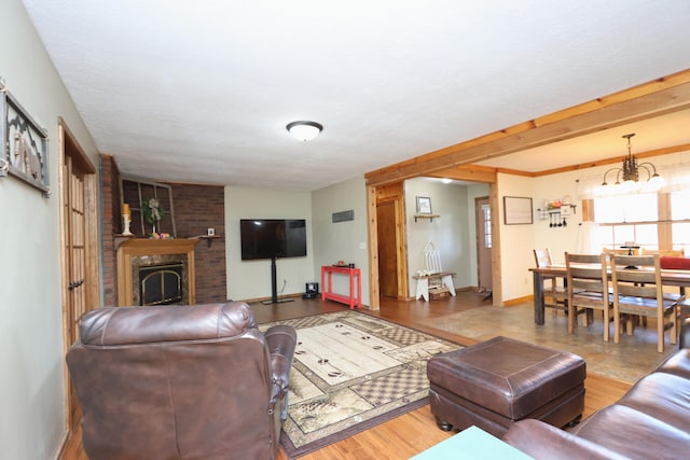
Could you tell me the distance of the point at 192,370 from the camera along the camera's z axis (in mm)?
1339

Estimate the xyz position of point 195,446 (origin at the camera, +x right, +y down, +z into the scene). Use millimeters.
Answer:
(-665, 966, 1438)

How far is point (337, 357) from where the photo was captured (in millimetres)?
3258

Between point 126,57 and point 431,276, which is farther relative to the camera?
point 431,276

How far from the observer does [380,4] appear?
4.92ft

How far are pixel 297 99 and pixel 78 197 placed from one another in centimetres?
226

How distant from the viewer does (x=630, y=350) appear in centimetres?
315

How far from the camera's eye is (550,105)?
2.73 meters

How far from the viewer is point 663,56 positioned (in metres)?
2.02

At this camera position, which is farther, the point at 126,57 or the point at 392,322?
the point at 392,322

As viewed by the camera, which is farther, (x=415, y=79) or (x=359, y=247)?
(x=359, y=247)

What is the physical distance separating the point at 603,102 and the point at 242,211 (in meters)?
5.65

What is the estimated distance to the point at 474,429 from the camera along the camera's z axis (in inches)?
24.6

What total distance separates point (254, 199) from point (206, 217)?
998 millimetres

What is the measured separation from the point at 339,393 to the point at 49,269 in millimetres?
2031

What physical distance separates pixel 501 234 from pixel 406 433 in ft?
14.0

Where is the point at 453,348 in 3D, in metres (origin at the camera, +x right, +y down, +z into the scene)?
(1.13, 1.23, 3.36)

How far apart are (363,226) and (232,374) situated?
14.3 feet

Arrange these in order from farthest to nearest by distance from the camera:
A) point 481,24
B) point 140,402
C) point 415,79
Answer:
point 415,79 → point 481,24 → point 140,402

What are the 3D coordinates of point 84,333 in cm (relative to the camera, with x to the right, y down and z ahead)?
(-104, 41, 129)

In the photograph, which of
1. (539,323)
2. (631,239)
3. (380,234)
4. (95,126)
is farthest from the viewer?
(380,234)

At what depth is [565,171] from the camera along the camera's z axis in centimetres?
556

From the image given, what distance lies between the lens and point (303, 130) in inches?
116
